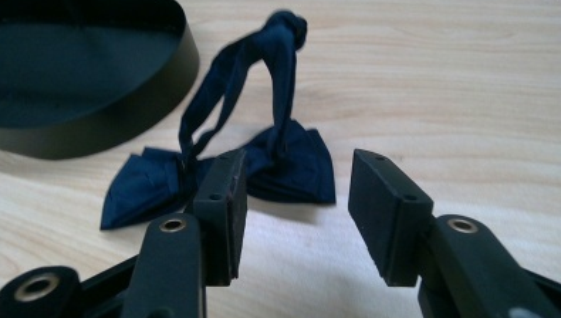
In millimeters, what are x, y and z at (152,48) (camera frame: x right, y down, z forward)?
(-104, -90, 249)

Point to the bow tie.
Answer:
[257,163]

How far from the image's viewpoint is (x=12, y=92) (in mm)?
234

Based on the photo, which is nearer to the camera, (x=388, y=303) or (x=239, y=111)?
(x=388, y=303)

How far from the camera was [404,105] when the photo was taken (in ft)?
0.612

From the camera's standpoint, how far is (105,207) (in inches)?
5.90

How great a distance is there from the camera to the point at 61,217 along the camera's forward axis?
0.161 meters

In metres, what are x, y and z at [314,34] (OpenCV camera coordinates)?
(0.026, -0.096, 0.240)

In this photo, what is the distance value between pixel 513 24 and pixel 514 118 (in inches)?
3.77

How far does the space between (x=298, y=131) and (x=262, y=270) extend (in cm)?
7.5

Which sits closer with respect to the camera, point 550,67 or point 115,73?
point 550,67

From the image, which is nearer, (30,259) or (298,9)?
(30,259)

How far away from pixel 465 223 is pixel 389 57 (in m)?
0.172

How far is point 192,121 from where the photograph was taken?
14.4 centimetres

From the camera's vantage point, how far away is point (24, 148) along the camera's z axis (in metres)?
0.181

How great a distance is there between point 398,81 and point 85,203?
0.654 ft

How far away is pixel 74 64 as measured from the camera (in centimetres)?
24.8

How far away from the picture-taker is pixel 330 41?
0.233 metres
